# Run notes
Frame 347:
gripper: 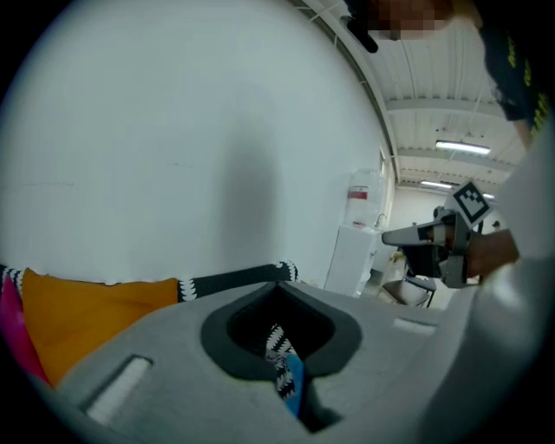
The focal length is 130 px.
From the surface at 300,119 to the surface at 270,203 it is 45 cm.
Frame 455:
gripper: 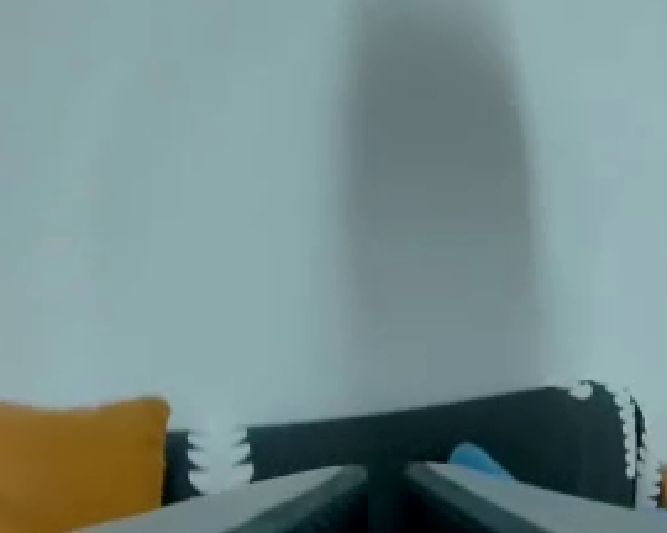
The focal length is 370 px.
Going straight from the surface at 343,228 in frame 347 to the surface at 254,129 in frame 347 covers 91 cm.
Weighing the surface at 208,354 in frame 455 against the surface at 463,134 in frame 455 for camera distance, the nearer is the surface at 208,354 in frame 455.
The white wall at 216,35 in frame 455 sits 27 cm from the camera.
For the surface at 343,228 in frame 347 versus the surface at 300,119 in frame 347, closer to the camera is the surface at 300,119 in frame 347.
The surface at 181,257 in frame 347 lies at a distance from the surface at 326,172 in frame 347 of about 83 cm.
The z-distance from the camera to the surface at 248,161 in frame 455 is 29 cm.
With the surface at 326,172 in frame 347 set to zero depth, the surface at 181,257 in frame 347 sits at -40 cm.
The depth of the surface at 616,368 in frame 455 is 43 cm.
